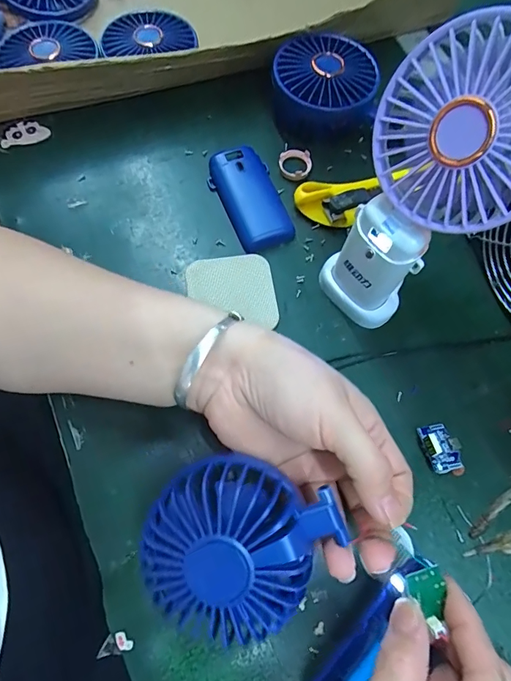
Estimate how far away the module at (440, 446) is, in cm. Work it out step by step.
Edge pixels: (434, 424), (447, 474)
Actual size ~ 3.5 cm
Apparent size = sqrt((447 - 434)**2 + (474 - 424)**2) = 52 px
Focal length ~ 420 px
Depth = focal length * actual size / apparent size = 420 * 3.5 / 52 = 28.3 cm
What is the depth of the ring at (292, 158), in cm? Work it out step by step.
Edge pixels: (278, 165), (312, 165)
Actual size ~ 2.9 cm
Apparent size = 312 - 278 = 34 px
Depth = focal length * actual size / apparent size = 420 * 2.9 / 34 = 35.8 cm
